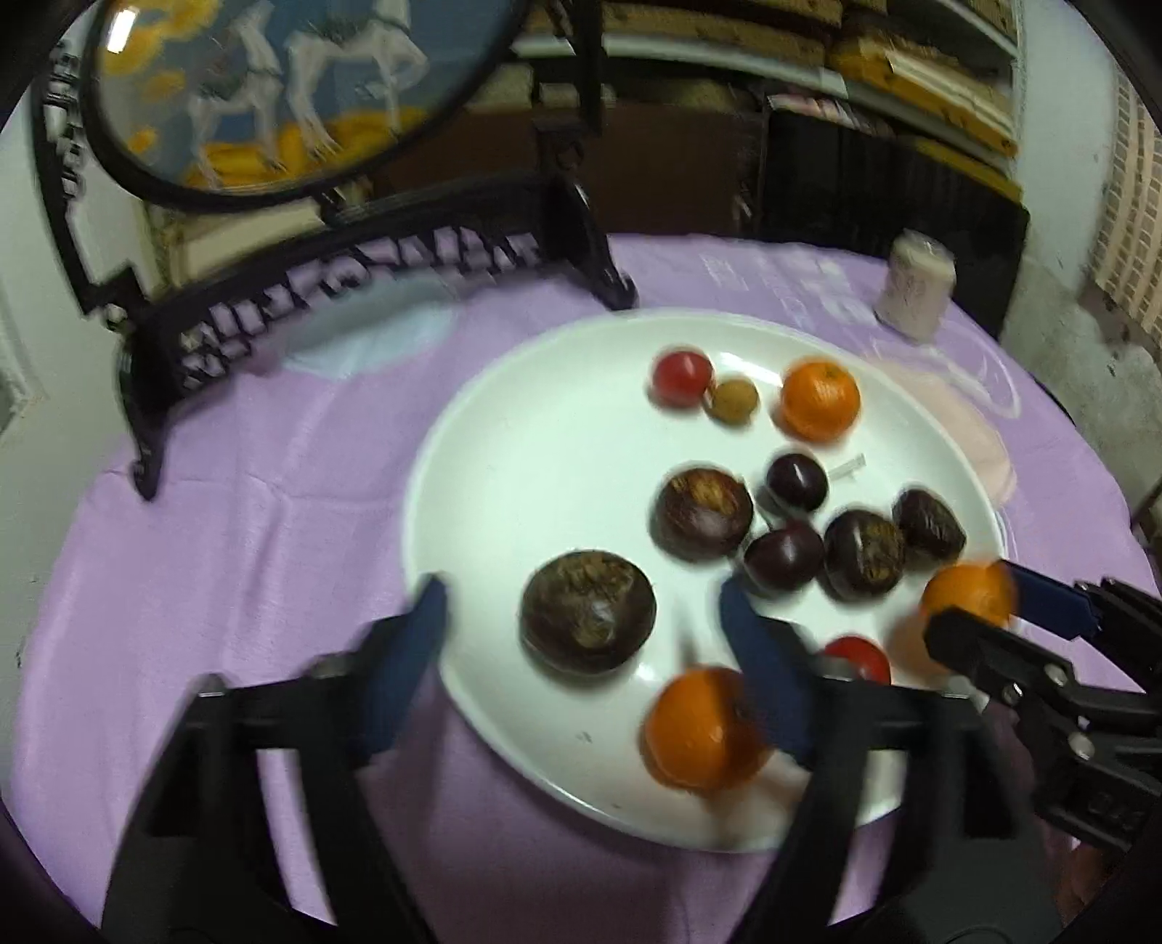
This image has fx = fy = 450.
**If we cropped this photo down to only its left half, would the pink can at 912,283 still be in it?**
No

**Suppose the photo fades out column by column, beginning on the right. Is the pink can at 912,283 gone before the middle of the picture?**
Yes

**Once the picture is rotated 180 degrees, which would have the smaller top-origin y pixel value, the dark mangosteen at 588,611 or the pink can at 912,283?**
The dark mangosteen

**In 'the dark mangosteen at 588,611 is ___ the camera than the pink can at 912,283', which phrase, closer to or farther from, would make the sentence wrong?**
Farther from

